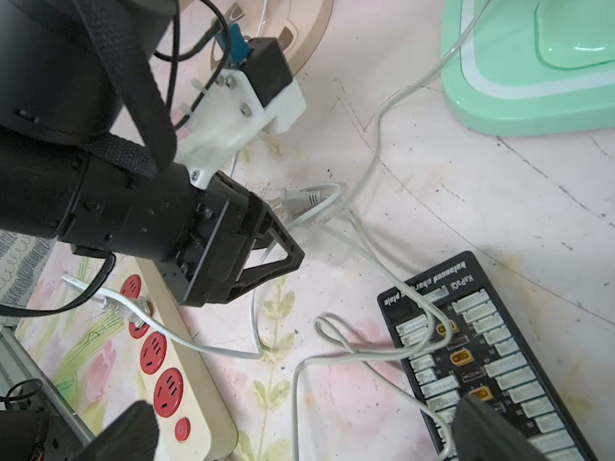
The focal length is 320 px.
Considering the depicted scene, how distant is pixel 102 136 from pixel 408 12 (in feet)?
1.046

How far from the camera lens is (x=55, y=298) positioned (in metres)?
0.525

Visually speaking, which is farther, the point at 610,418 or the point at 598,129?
the point at 598,129

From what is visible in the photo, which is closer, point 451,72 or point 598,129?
point 598,129

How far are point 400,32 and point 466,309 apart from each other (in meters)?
0.264

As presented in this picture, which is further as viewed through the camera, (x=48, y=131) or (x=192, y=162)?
(x=192, y=162)

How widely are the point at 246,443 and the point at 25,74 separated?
0.865ft

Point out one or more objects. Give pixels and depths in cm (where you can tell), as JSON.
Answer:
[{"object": "small white plug", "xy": [137, 311]}, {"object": "black connector board", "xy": [492, 348], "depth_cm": 18.1}, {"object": "loose white two-prong plug", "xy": [296, 196], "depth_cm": 31.5}]

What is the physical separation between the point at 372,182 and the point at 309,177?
0.069 metres

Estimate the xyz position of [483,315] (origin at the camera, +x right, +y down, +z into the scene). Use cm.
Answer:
(10.2, 4.6, 18.8)

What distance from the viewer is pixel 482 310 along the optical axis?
190mm

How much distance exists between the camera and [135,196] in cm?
15.9

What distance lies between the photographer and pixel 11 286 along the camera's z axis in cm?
60.4

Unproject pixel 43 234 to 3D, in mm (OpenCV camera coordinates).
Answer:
(-120, 2, 143)

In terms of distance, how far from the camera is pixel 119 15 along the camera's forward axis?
0.100 m

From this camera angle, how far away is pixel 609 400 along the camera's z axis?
0.164 metres

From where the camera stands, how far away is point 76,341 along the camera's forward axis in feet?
1.465

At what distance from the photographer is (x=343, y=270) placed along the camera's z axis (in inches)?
10.51
